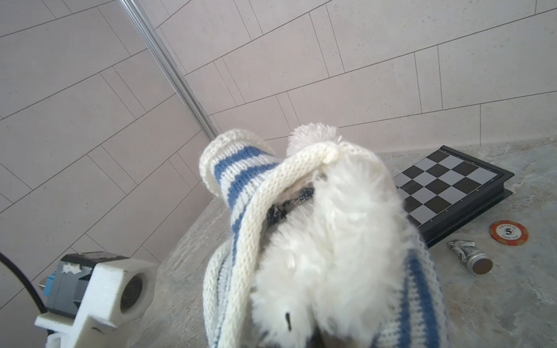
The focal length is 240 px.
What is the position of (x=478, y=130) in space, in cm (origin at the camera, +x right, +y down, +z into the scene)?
(40.4, -8.2, 48.0)

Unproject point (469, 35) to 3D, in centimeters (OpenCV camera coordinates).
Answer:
(32.2, -21.8, 40.3)

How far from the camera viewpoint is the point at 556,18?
0.348m

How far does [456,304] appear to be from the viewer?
0.301 metres

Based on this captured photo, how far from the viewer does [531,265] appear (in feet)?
0.969

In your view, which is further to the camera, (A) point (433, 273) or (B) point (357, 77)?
(B) point (357, 77)

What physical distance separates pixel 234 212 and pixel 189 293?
0.515 metres

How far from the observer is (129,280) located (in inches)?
5.88

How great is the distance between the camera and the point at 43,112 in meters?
0.560

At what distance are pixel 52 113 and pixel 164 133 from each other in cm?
25.2

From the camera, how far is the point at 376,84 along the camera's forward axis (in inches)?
20.54

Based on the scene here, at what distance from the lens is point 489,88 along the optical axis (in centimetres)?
43.3

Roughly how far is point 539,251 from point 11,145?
928 mm

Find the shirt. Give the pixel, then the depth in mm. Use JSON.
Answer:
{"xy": [244, 175], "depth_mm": 107}

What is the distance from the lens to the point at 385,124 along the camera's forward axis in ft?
1.857

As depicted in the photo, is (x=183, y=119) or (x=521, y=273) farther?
(x=183, y=119)

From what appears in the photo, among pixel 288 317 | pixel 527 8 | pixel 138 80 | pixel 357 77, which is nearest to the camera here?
pixel 288 317

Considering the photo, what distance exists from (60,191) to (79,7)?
42.4 centimetres

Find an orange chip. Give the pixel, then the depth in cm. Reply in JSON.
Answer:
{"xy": [509, 233], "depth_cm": 33.0}
